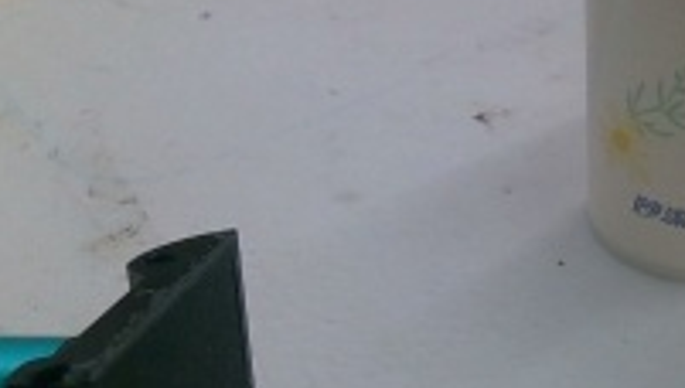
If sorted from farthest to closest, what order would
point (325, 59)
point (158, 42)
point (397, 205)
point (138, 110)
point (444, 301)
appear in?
point (158, 42) → point (325, 59) → point (138, 110) → point (397, 205) → point (444, 301)

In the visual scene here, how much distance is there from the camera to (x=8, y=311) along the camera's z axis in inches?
7.72

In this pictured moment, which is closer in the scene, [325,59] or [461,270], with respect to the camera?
[461,270]

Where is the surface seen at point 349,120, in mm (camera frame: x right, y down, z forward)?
(3, -25, 261)

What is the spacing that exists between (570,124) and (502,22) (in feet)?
0.30

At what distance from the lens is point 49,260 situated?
21.2 centimetres

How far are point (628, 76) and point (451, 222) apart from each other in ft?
0.23

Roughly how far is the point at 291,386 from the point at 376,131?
113 mm

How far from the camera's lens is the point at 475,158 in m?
0.23

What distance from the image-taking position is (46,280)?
20.5 cm

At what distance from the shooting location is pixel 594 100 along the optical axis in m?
0.17

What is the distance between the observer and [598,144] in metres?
0.18

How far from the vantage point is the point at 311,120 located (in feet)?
0.86

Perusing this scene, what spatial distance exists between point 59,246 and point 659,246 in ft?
0.52

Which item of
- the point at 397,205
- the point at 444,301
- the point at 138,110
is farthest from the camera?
the point at 138,110

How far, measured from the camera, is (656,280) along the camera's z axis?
17.6cm

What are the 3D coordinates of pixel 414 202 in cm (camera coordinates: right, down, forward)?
(2.1, 0.3, 21.6)

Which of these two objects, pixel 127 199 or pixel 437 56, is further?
pixel 437 56

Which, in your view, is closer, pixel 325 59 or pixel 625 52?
pixel 625 52

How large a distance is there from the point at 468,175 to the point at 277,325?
7.9 cm

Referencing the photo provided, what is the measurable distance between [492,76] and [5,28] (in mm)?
217

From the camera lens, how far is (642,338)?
160 millimetres

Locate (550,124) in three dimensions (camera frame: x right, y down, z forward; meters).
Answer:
(0.070, -0.024, 0.245)
